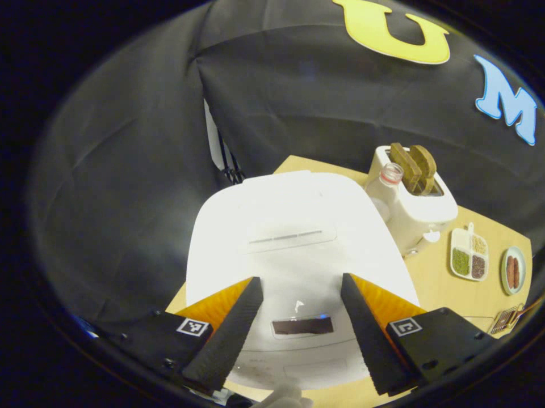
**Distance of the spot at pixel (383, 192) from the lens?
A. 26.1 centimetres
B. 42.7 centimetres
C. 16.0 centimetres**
A

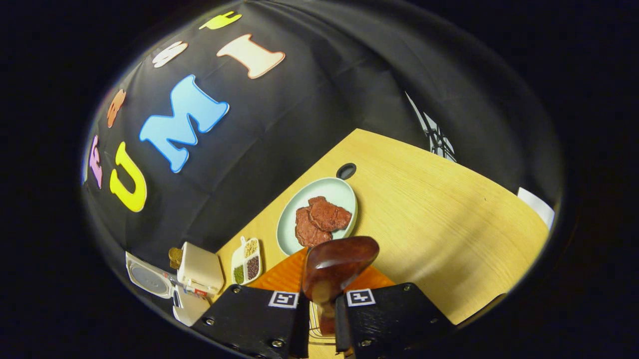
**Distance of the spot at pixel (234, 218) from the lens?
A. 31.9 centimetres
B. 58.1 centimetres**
B

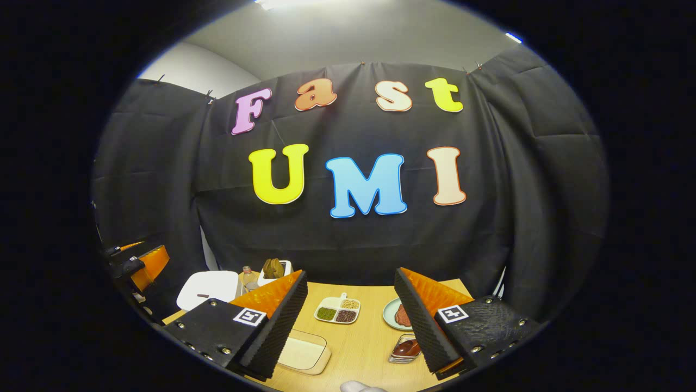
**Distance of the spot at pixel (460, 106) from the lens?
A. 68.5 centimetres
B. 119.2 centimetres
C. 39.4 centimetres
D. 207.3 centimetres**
A

